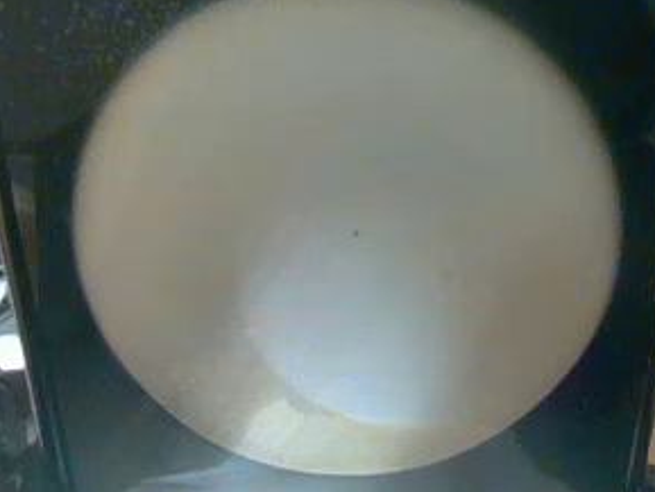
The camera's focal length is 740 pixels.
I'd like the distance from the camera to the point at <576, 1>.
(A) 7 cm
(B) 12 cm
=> A
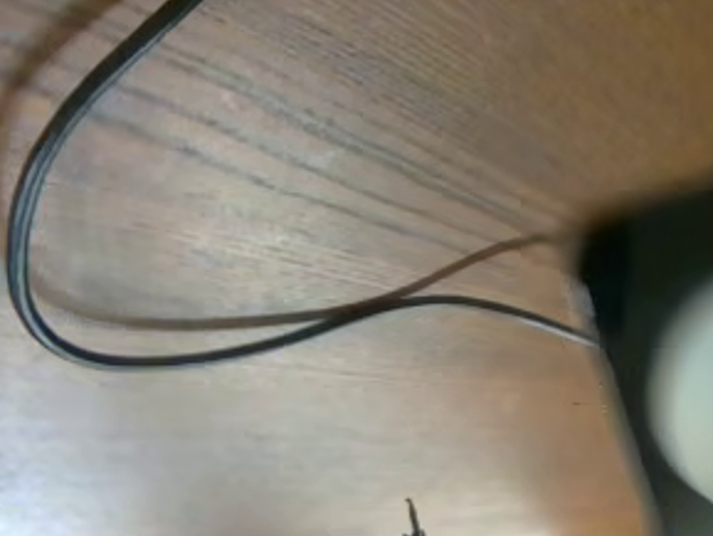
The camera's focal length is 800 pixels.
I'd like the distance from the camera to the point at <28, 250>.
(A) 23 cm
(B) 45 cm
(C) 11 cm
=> A
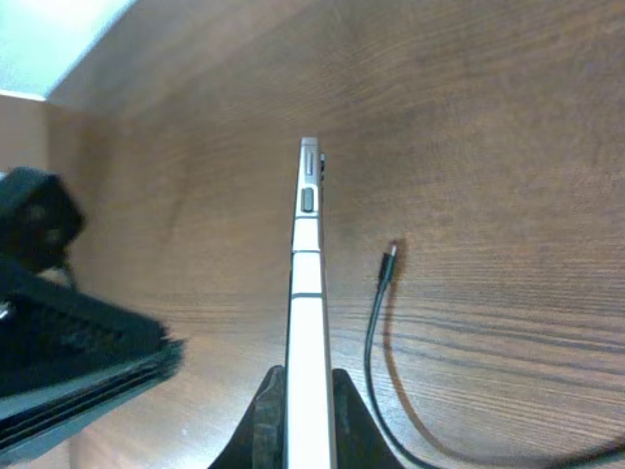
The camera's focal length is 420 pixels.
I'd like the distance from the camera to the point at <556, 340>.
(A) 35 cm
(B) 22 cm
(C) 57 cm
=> B
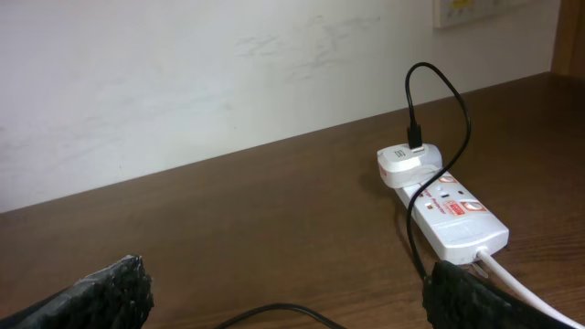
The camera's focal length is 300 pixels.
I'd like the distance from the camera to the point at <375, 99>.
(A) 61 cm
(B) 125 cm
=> A
